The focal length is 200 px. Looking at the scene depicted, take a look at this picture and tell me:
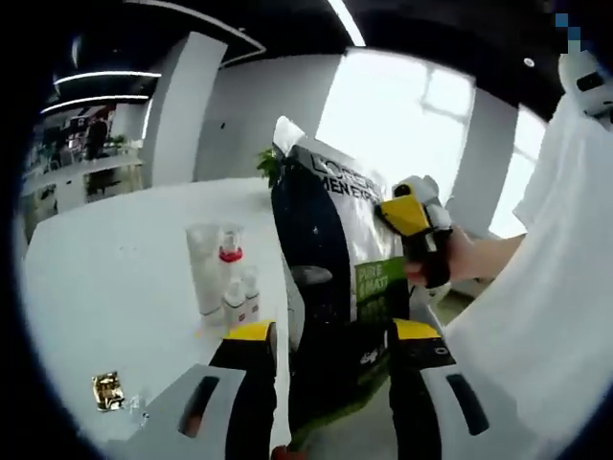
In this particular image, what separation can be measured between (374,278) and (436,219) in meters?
0.093

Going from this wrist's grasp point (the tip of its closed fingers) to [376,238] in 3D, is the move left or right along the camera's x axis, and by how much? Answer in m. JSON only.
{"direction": "right", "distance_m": 0.033}

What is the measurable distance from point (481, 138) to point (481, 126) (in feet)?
0.485

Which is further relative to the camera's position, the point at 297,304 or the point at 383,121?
the point at 383,121

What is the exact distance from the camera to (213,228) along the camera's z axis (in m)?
0.247

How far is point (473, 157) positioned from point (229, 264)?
7.847ft

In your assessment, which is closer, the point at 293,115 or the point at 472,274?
the point at 472,274

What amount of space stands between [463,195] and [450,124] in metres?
0.821

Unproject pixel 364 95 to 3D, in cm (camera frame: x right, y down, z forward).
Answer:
(45.3, -165.8, 194.4)

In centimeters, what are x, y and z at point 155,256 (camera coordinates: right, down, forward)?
(-43.6, 5.2, 38.0)

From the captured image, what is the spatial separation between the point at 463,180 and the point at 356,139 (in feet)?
4.228

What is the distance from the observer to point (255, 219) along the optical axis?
77.2cm

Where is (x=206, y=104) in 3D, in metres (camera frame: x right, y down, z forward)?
(-1.656, -1.812, 1.999)

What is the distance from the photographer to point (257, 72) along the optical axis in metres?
2.207

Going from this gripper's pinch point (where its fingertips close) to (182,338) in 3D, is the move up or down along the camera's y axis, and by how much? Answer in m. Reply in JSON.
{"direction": "down", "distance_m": 0.117}

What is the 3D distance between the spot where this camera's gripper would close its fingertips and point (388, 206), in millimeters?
83

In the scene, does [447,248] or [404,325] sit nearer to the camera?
[404,325]

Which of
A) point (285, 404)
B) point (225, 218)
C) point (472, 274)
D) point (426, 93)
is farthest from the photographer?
point (426, 93)

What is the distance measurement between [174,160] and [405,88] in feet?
9.918

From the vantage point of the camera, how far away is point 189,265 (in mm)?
406

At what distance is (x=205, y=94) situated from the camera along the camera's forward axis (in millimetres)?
1877

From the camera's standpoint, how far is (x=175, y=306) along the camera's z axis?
289mm

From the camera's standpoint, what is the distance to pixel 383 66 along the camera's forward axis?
5.691ft

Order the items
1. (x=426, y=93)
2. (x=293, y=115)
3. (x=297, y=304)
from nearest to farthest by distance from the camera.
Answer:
(x=297, y=304)
(x=426, y=93)
(x=293, y=115)

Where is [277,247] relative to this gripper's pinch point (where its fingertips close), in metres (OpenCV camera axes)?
(-0.149, -0.014, 0.495)

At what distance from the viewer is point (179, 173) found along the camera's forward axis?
2171 mm

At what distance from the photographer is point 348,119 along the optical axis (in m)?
2.097
